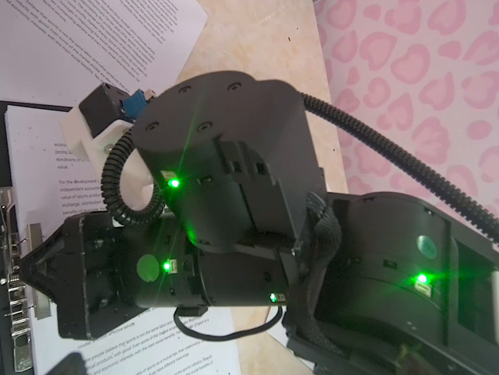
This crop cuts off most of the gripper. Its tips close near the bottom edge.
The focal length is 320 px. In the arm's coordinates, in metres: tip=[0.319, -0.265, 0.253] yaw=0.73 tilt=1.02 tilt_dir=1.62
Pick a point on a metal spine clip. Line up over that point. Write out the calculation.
Metal spine clip: at (18, 314)
Spot straight below the gripper: (78, 332)
Offset right in the picture: about 0.000 m
Offset up in the picture: about 0.001 m
Picture right, in the arm's axes = (cos(yaw), sin(yaw)) = (cos(0.73), sin(0.73)) = (0.745, 0.667)
Picture up, in the arm's axes = (-sin(yaw), cos(yaw)) = (-0.667, 0.745)
Move = offset right * picture right + offset up * picture up = 0.000 * (0.745, 0.667) + 0.001 * (-0.667, 0.745) = (-0.001, 0.001) m
Goal = tip + move = (0.319, -0.265) + (-0.001, 0.001) = (0.318, -0.264) m
Length of the move = sqrt((-0.001)^2 + 0.001^2) = 0.001 m
Lined up before the move (within 0.02 m)? 0.001 < 0.02, so yes
